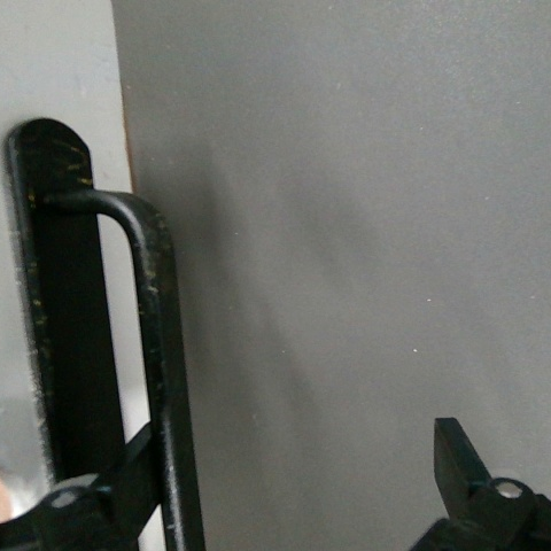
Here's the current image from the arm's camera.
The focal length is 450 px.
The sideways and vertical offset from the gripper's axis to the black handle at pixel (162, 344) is 40 mm to the left and 46 mm up.
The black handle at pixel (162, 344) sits 130 mm from the camera.
